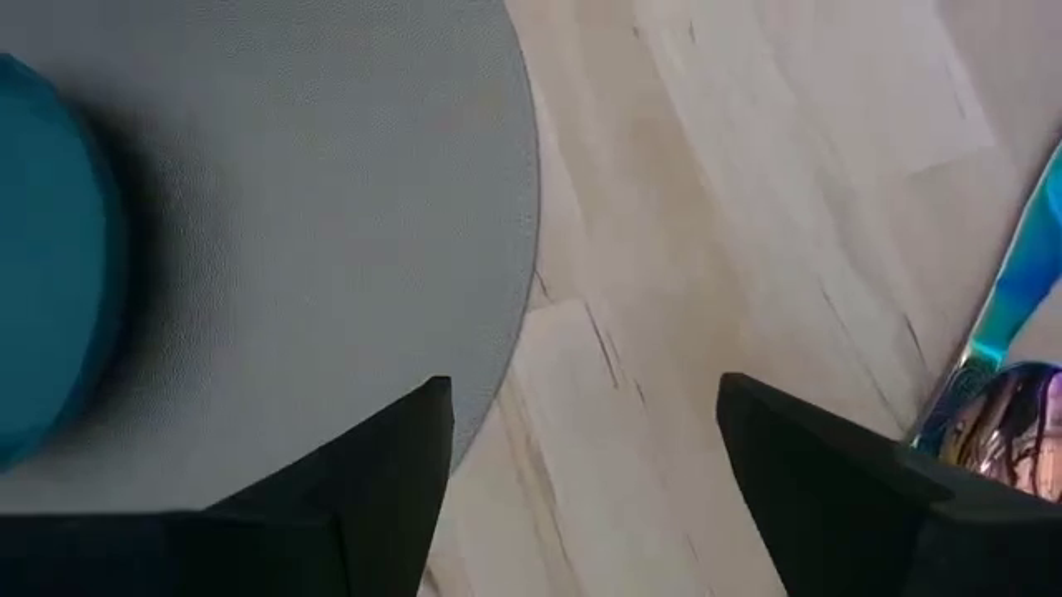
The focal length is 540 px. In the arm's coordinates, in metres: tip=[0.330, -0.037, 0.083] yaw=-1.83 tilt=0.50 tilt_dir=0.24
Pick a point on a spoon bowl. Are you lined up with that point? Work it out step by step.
Spoon bowl: pixel (996, 422)
Spot straight below the gripper: (626, 371)
Error right in the image: about 0.111 m
Error up in the image: about -0.013 m
Image right, in the arm's axes = (cos(yaw), sin(yaw)) = (cos(-1.83), sin(-1.83)) = (-0.256, -0.967)
Image up, in the arm's axes = (-sin(yaw), cos(yaw)) = (0.967, -0.256)
Move = error right * image right + error up * image up = 0.111 * (-0.256, -0.967) + (-0.013) * (0.967, -0.256) = (-0.041, -0.104) m
New position = tip + move = (0.330, -0.037) + (-0.041, -0.104) = (0.289, -0.141) m
Length of the move = sqrt((-0.041)^2 + (-0.104)^2) = 0.112 m
Lined up (within 0.02 m)? 0.112 >= 0.02, so no
